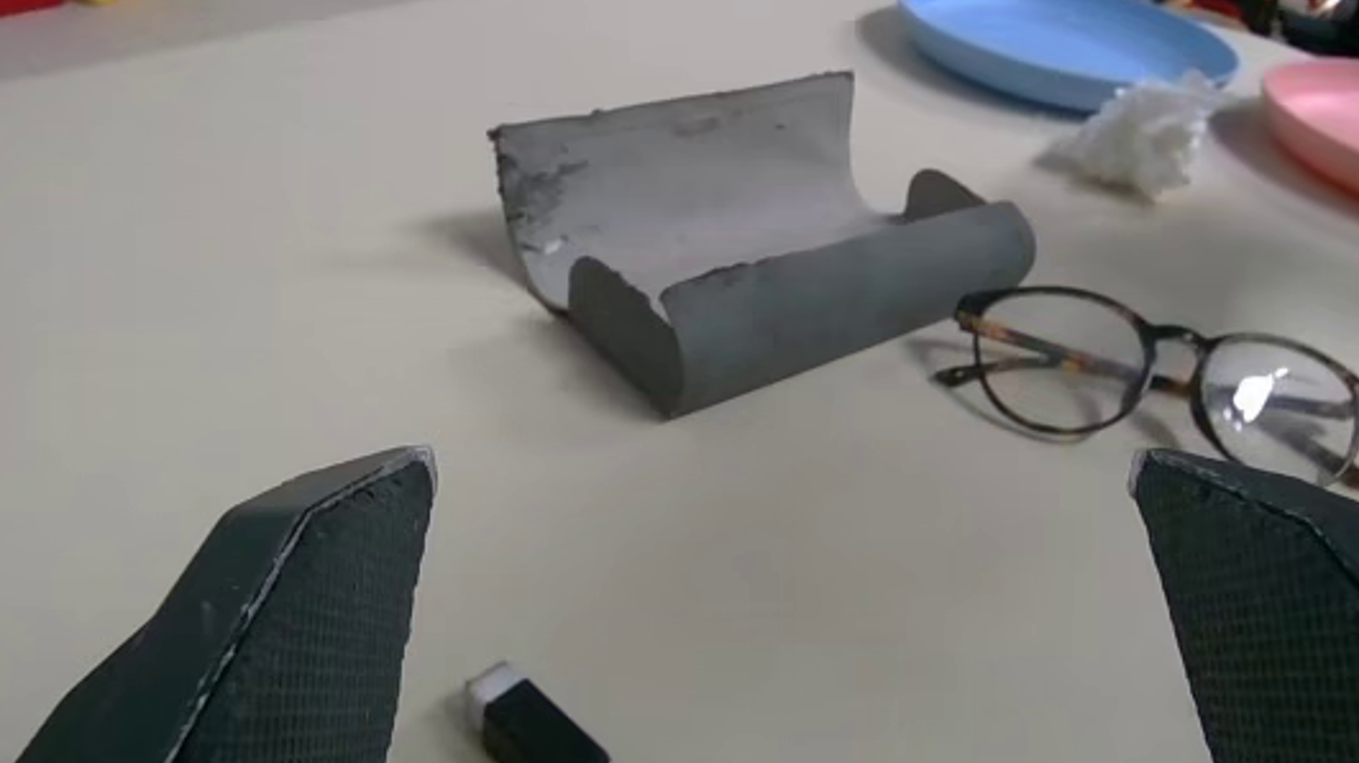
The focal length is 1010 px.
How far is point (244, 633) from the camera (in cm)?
6.4
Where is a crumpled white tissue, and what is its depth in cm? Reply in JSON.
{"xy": [1140, 142], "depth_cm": 42.9}
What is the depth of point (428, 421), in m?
0.265
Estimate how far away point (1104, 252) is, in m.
0.391
